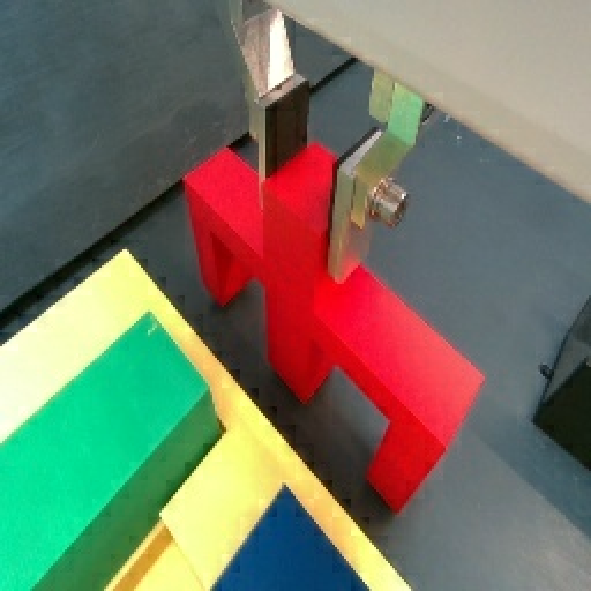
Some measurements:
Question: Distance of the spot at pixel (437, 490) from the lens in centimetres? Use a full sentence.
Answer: Measured from the camera, the spot at pixel (437, 490) is 19.0 centimeters away.

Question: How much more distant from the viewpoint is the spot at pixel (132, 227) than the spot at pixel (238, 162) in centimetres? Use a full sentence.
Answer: The extra depth of the spot at pixel (132, 227) over the spot at pixel (238, 162) is 8.4 centimeters.

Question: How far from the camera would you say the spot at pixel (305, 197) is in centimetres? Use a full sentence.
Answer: The camera sees the spot at pixel (305, 197) at a depth of 13.6 centimeters.

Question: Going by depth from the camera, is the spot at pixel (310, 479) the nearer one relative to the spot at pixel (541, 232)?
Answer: yes

